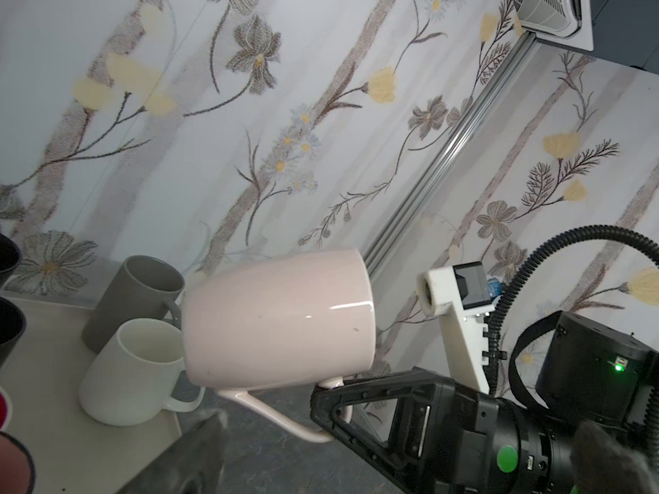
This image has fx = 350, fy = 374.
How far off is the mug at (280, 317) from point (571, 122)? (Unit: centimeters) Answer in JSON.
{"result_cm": 83.2}
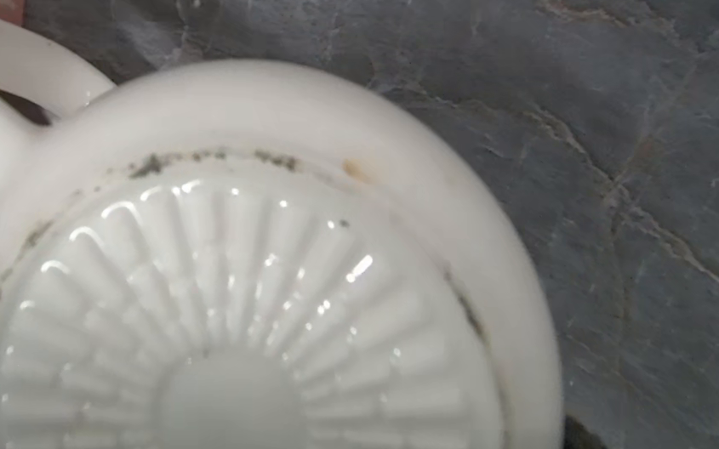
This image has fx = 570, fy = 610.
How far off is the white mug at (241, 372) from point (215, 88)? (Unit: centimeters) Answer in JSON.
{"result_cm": 3.6}
